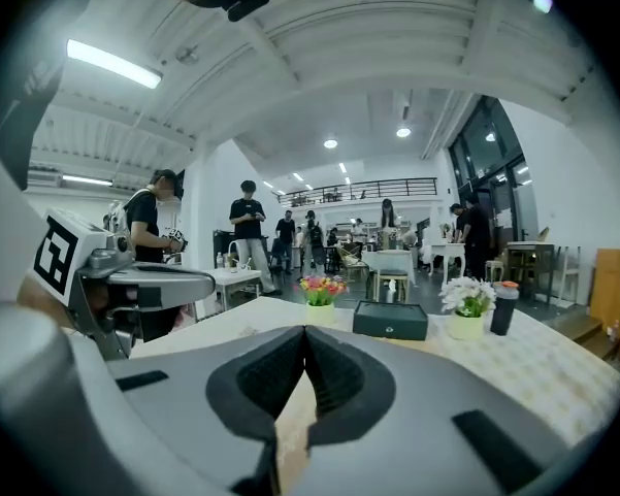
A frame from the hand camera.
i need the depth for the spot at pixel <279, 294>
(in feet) About 7.9 feet.
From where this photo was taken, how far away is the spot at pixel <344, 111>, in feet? About 13.9 feet.
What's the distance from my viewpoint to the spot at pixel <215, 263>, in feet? About 6.5 feet.
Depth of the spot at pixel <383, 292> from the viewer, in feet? About 7.6 feet.
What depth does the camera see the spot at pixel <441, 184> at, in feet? About 15.9 feet.
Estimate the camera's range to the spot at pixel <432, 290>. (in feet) About 7.1 feet.
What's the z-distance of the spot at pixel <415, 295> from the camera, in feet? About 6.8 feet.
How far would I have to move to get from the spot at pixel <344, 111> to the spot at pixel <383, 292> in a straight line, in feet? About 18.6 feet.
